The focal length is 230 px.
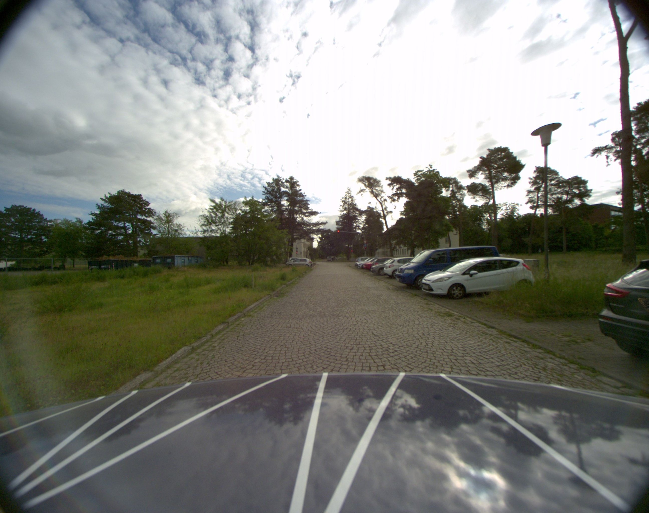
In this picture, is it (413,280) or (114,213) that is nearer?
(413,280)

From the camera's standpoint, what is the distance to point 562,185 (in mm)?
48092

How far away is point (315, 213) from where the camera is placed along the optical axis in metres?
54.3

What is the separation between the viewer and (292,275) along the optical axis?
1877 centimetres

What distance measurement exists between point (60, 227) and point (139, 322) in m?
77.1

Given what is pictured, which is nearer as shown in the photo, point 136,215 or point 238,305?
point 238,305

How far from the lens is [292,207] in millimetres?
53751

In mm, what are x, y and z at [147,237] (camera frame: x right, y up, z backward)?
(-44199, 5257, -56341)

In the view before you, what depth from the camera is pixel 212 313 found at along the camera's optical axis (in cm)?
650

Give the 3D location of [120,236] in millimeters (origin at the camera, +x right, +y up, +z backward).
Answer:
(-46334, 5145, -51455)

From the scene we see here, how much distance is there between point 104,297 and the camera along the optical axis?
9.30 metres

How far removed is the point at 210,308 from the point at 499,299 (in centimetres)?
927

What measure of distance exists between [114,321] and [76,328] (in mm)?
758

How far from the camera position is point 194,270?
24.8 meters

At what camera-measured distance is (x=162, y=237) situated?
175 feet

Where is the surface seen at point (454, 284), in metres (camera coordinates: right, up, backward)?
(4.63, -0.91, -8.21)

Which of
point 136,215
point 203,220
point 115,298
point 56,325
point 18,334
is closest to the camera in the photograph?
point 18,334

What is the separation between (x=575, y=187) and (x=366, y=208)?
156ft

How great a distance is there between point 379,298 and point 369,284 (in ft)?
13.6

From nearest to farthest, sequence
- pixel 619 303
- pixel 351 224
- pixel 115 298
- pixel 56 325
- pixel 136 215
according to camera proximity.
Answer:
pixel 619 303, pixel 56 325, pixel 115 298, pixel 136 215, pixel 351 224

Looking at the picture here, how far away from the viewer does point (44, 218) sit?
206ft

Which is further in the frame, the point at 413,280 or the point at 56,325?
the point at 413,280

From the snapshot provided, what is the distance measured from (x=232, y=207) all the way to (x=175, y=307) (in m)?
27.1
